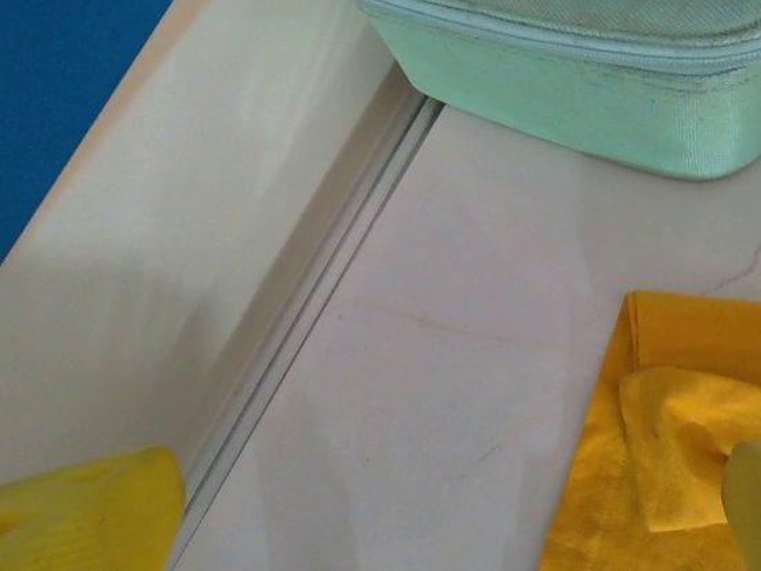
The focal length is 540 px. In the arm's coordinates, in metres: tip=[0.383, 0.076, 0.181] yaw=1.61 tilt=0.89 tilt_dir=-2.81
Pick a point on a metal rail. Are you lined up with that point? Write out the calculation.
Metal rail: at (317, 299)
Spot straight below the gripper: (578, 483)
Gap right in the picture ≈ -0.143 m
Gap up in the picture ≈ 0.105 m
Picture right, in the arm's axes = (cos(yaw), sin(yaw)) = (cos(1.61), sin(1.61)) = (-0.039, 0.999)
Picture up, in the arm's axes = (-sin(yaw), cos(yaw)) = (-0.999, -0.039)
Move = gap right × picture right + gap up × picture up = -0.143 × (-0.039, 0.999) + 0.105 × (-0.999, -0.039) = (-0.099, -0.147) m
Goal = tip + move = (0.383, 0.076) + (-0.099, -0.147) = (0.284, -0.071) m
Length of the move = √((-0.099)² + (-0.147)²) = 0.177 m
Lined up (within 0.02 m)? 0.177 ≥ 0.02, so no
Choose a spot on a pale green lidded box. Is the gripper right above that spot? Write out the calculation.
Pale green lidded box: at (621, 51)
Spot straight below the gripper: (578, 483)
Gap right in the picture ≈ 0.043 m
Gap up in the picture ≈ 0.144 m
Picture right, in the arm's axes = (cos(yaw), sin(yaw)) = (cos(1.61), sin(1.61)) = (-0.039, 0.999)
Picture up, in the arm's axes = (-sin(yaw), cos(yaw)) = (-0.999, -0.039)
Move = gap right × picture right + gap up × picture up = 0.043 × (-0.039, 0.999) + 0.144 × (-0.999, -0.039) = (-0.146, 0.037) m
Goal = tip + move = (0.383, 0.076) + (-0.146, 0.037) = (0.237, 0.113) m
Length of the move = √((-0.146)² + 0.037²) = 0.151 m
Lined up (within 0.02 m)? 0.151 ≥ 0.02, so no
